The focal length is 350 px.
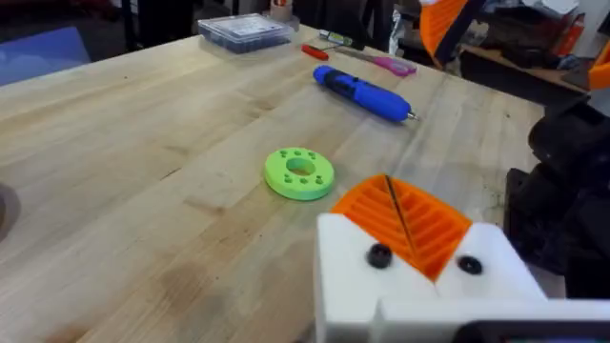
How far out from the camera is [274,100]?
61.4 cm

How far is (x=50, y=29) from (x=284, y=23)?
9.268 ft

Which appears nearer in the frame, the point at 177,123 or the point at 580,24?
the point at 177,123

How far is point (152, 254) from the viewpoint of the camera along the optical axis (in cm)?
32.5

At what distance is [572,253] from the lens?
1.281ft

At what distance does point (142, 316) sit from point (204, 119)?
1.040ft

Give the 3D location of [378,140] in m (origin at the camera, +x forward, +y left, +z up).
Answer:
(0.568, -0.125, 0.056)

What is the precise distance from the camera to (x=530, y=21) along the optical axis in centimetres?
168.1

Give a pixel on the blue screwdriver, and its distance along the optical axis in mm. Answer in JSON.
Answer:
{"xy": [362, 91], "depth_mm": 628}

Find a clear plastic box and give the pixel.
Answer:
(246,31)

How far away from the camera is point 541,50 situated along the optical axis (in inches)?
65.32

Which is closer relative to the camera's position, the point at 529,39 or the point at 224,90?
the point at 224,90

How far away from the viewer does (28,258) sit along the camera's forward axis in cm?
30.0

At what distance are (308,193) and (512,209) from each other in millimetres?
270

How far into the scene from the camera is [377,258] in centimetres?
10.8

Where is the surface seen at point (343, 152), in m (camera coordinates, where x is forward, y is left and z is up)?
(0.521, -0.062, 0.033)

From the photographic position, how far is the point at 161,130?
0.483 metres

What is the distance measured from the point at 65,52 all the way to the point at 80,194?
139.0cm

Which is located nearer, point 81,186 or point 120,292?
point 120,292
